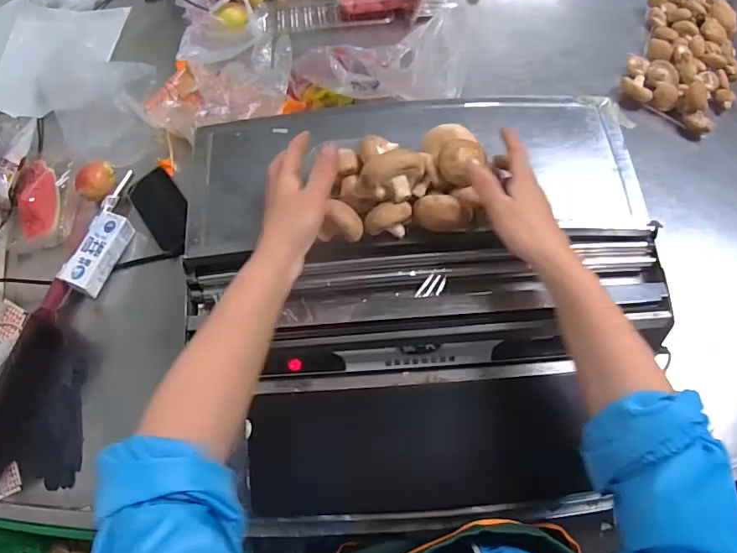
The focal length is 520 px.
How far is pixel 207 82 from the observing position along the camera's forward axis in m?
0.736

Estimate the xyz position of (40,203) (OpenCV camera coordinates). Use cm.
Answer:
(-51.1, -13.1, 69.1)

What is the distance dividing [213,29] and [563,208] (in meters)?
0.671

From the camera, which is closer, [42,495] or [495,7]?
[42,495]

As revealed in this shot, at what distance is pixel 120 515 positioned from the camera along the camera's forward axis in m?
0.292

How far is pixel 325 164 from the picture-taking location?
0.414 metres

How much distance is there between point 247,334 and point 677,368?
0.521 meters

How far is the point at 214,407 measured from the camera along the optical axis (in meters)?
0.351

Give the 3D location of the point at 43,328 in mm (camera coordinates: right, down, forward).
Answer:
(-427, 56, 582)

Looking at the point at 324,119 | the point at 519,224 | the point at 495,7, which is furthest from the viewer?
the point at 495,7

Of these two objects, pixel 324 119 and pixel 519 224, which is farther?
pixel 324 119

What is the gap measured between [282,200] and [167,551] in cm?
28.0

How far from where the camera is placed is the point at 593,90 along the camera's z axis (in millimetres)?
763

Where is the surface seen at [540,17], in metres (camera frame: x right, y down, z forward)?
(0.324, -0.494, 0.845)

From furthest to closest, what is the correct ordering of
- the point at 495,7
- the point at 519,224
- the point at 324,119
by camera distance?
the point at 495,7 → the point at 324,119 → the point at 519,224

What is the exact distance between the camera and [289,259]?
0.409m

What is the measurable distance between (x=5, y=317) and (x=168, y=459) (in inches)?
23.18

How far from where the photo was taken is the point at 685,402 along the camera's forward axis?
330 mm

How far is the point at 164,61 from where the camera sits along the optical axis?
0.871m

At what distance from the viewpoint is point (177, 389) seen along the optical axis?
13.66 inches

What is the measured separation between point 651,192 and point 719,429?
1.207 feet

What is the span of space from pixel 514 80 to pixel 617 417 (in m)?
0.589
